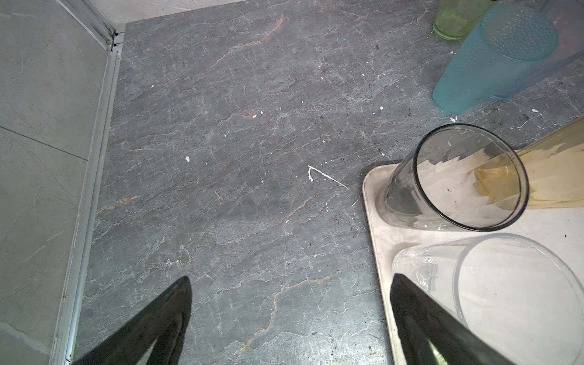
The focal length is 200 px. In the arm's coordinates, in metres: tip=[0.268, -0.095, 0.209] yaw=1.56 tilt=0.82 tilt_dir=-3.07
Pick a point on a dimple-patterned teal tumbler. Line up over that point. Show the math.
Dimple-patterned teal tumbler: pixel (512, 41)
Where the gripper would land: (301, 266)
Gap right in the image ≈ 0.245 m
Gap up in the image ≈ 0.223 m
Image right, in the arm's axes = (cos(yaw), sin(yaw)) = (cos(1.56), sin(1.56)) = (0.011, 1.000)
Image up, in the arm's axes = (-sin(yaw), cos(yaw)) = (-1.000, 0.011)
Move = gap right × image right + gap up × image up = 0.245 × (0.011, 1.000) + 0.223 × (-1.000, 0.011) = (-0.220, 0.247) m
Target = tip + move = (0.268, -0.095) + (-0.220, 0.247) = (0.048, 0.152) m
Distance to move = √((-0.220)² + 0.247²) = 0.331 m
Lined up before the move (within 0.02 m)? 0.331 ≥ 0.02, so no
